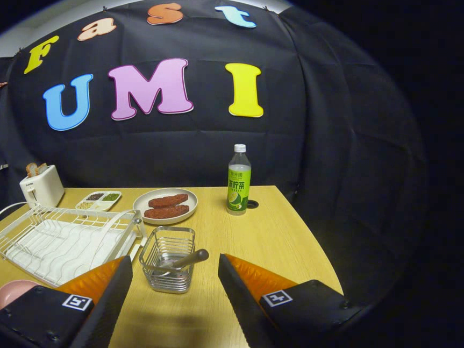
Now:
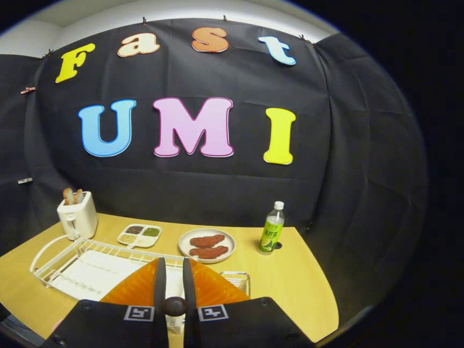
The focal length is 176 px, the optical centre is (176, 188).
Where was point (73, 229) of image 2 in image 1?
[35, 200]
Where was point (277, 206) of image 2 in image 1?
[237, 148]
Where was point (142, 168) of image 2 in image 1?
[102, 134]
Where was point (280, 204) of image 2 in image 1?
[241, 146]
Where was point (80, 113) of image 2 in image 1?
[44, 95]
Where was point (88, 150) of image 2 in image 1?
[52, 126]
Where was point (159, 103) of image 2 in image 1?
[114, 72]
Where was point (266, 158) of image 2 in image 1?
[231, 111]
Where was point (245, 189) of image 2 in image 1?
[212, 147]
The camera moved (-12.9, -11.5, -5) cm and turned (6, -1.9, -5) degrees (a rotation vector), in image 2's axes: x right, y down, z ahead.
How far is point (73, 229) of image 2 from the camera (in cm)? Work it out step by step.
Match in image 1: (35, 200)
Lens distortion: too large to triangulate
Depth by eye ≈ 56.6 cm
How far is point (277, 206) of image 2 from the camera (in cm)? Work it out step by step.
Match in image 1: (237, 148)
Lens distortion: too large to triangulate
Depth by eye ≈ 46.5 cm
